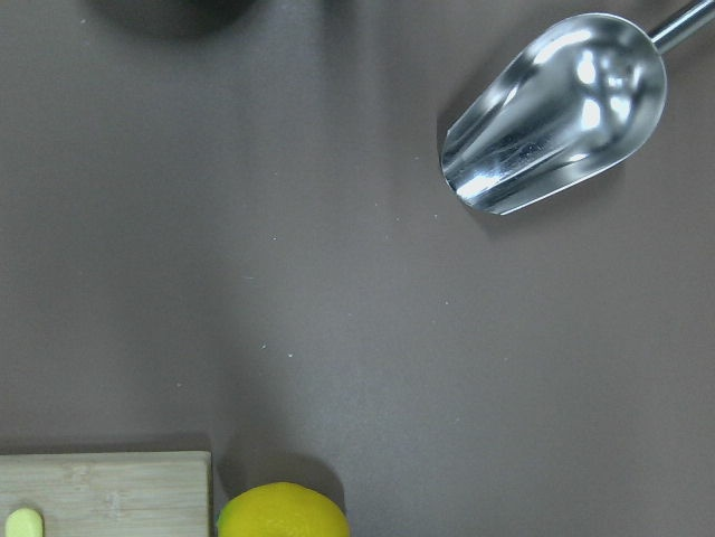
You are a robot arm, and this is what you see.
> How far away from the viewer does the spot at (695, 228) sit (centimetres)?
38.7 centimetres
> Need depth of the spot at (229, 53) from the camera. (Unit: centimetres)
35.0 centimetres
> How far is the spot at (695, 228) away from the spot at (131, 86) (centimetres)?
41.8 centimetres
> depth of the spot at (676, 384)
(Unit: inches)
15.6 inches
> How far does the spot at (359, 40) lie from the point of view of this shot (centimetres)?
35.7 centimetres
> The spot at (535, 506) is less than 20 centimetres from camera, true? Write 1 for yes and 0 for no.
0
